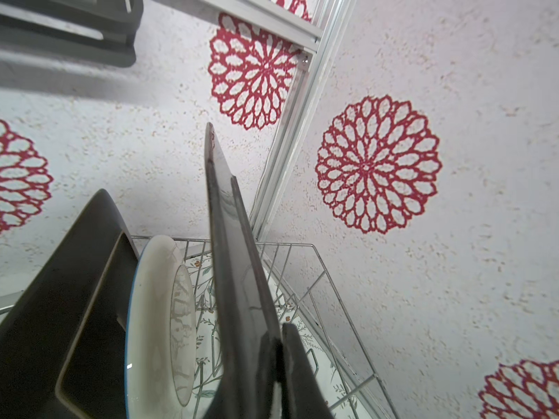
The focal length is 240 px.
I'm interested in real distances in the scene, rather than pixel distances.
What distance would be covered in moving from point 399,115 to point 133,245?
388mm

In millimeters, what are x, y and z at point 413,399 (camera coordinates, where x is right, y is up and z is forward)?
(215, -286, 395)

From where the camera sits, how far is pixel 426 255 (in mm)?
352

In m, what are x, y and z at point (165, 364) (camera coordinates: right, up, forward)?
(-0.096, -0.121, 0.195)

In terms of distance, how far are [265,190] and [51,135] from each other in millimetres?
375

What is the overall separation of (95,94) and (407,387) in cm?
60.6

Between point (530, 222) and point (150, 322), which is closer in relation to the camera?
point (150, 322)

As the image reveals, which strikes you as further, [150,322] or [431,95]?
[431,95]

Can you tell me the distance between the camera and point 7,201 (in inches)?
10.99

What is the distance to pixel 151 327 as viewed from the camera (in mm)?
188

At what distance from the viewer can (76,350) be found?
15.2 centimetres

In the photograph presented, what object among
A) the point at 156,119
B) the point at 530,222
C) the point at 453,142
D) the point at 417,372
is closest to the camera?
the point at 530,222

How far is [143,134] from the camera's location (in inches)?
13.13

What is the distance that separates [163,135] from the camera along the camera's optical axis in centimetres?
35.2

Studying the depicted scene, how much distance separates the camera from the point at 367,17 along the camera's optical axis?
0.36m

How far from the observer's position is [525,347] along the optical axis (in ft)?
0.95

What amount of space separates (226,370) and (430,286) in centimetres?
37.8

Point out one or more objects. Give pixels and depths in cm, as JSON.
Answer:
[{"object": "round white plate", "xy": [153, 326], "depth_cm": 19.1}, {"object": "dark plate", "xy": [44, 326], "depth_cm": 13.7}]
